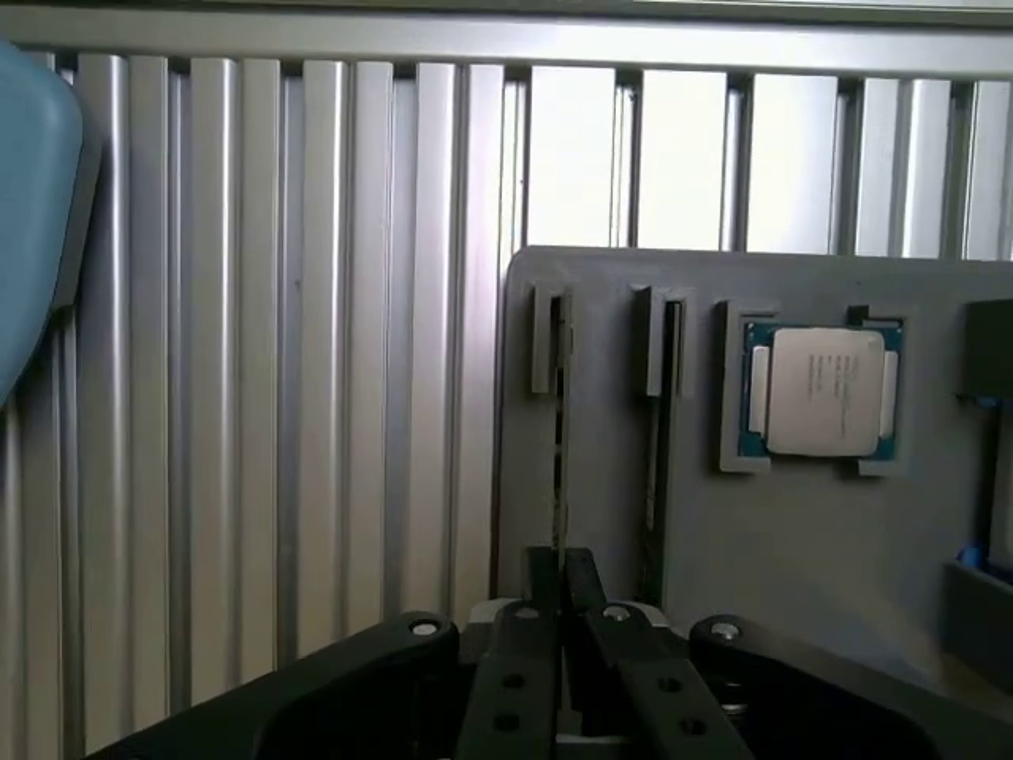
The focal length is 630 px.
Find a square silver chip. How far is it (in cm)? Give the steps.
Position in the image: (825, 399)
Edge pixels: (821, 457), (830, 327)
Size in the image = √((830 - 821)² + (457 - 327)²) = 130 px
Real size ≈ 4.3 cm
Distance from the camera = focal length × real size / size in the image = 630 × 4.3 / 130 = 20.8 cm
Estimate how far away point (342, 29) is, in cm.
22.0
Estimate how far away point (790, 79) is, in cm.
22.0
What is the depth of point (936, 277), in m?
0.216
